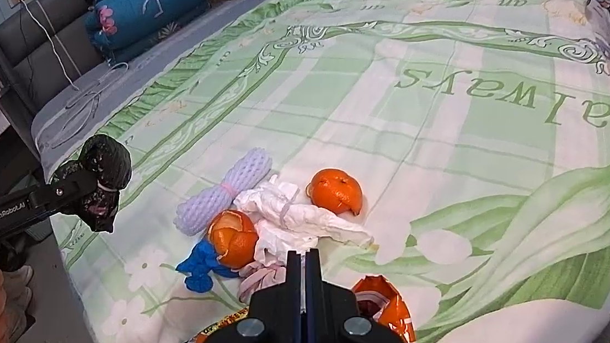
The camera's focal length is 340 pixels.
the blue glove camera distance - 13.6 inches
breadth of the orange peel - 1.8 inches
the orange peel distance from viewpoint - 12.3 inches
